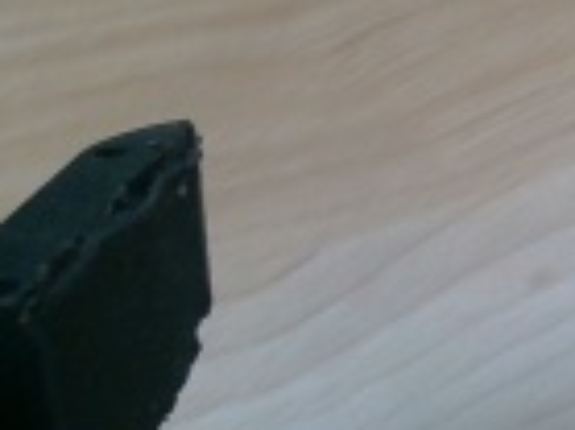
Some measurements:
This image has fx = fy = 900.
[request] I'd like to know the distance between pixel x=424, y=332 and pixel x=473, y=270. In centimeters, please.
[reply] It comes to 1.5 cm.
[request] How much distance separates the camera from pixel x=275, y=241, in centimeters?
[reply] Roughly 17.1 cm from the viewpoint.
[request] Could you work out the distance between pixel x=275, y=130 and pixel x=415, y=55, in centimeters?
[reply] About 3.5 cm, straight-line.
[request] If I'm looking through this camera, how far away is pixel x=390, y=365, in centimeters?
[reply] It's 15.4 cm away.
